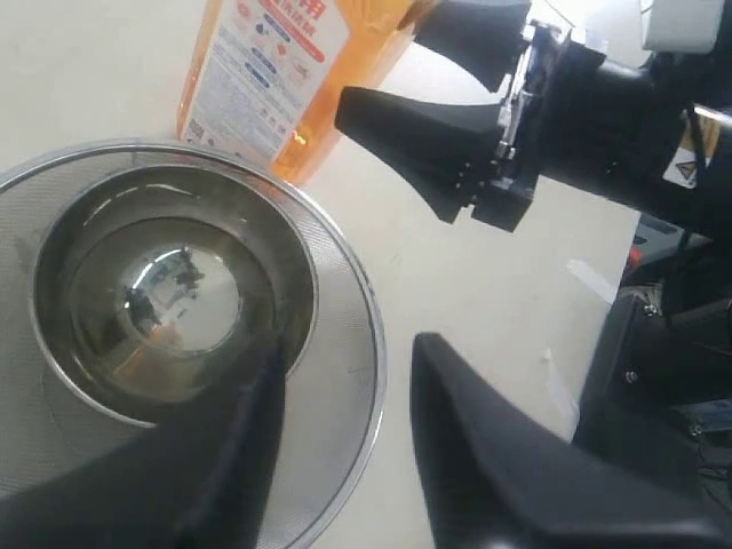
By my estimate, pixel (655, 145) is 22.8cm from the camera.
Out of pixel (583, 261) and pixel (69, 74), closest to the camera is pixel (69, 74).
From the viewpoint of this photo, pixel (503, 276) is 46.3cm away.
A straight line from pixel (69, 74) to pixel (383, 501) would be 34.4cm long.
